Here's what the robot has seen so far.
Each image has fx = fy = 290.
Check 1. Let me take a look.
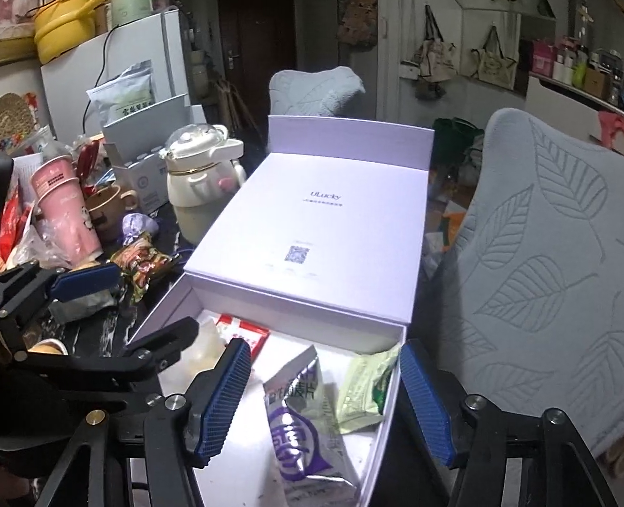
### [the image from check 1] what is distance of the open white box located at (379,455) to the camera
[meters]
0.15m

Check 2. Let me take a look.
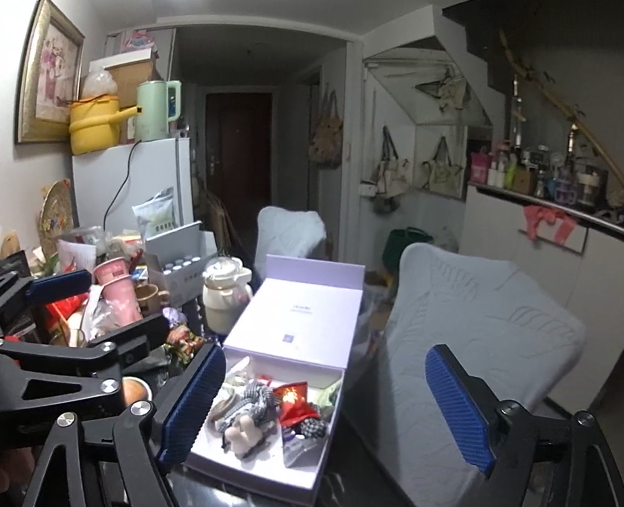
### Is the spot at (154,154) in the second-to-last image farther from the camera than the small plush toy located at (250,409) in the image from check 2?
Yep

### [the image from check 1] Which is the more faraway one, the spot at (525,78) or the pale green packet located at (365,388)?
The spot at (525,78)

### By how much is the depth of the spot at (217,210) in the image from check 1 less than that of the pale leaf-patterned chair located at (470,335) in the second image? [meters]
0.13m

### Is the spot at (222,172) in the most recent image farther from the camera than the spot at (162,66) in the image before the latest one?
Yep

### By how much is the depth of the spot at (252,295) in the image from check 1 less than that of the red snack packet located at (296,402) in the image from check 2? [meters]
0.10m

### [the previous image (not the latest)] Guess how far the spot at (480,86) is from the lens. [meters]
1.55m

